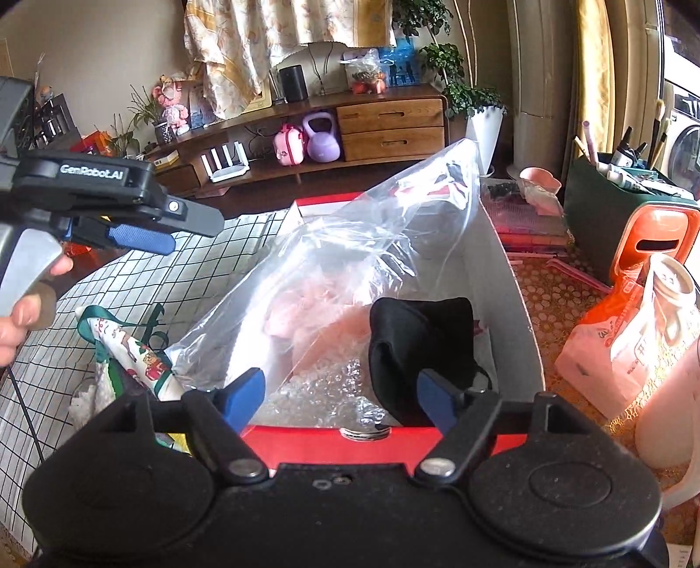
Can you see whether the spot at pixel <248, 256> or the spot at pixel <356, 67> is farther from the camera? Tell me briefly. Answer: The farther one is the spot at pixel <356, 67>.
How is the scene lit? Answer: Bright, natural-looking light
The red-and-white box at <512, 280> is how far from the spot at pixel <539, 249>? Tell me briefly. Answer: About 22.1 cm.
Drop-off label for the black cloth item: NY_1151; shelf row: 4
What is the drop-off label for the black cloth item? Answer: NY_1151
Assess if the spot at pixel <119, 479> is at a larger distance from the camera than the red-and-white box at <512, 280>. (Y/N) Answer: N
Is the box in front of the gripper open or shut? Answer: The box is open.
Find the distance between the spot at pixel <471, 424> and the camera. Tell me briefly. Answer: It's about 7.2 cm away.
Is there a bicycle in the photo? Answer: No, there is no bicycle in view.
